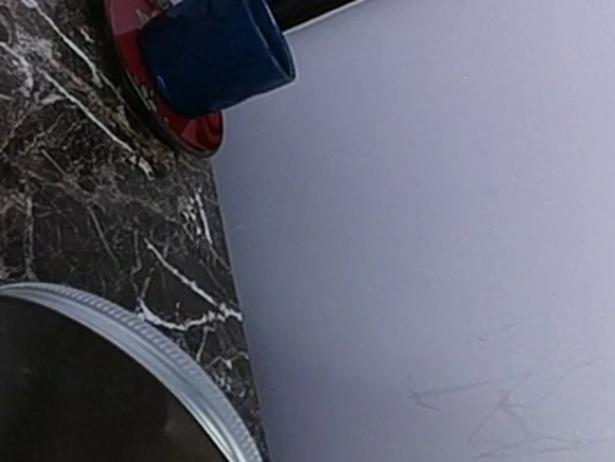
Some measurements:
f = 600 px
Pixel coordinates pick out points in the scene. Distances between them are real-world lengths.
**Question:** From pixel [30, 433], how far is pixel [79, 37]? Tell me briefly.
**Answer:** About 29.0 centimetres, straight-line.

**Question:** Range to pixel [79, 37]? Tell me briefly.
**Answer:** 33.9 centimetres from the camera.

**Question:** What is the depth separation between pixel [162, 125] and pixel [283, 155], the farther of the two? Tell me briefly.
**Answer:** Something like 18.1 centimetres.

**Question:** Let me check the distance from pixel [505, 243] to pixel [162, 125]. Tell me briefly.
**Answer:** About 27.5 centimetres.

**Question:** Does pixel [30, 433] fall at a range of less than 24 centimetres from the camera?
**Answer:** yes

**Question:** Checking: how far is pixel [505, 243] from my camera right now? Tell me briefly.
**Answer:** About 46.2 centimetres from the camera.

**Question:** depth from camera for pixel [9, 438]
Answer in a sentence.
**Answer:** I'd say 11.1 centimetres.

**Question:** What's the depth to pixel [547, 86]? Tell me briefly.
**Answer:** Close to 49.2 centimetres.

